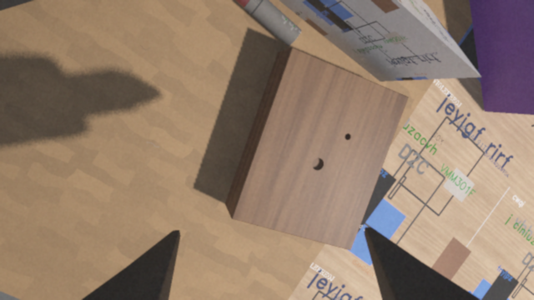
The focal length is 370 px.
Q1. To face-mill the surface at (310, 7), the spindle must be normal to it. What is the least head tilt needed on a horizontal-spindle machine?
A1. 0°

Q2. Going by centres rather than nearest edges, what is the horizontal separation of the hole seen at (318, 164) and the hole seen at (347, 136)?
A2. 0.028 m

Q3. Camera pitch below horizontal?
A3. 73°

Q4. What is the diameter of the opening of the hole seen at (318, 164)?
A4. 0.009 m

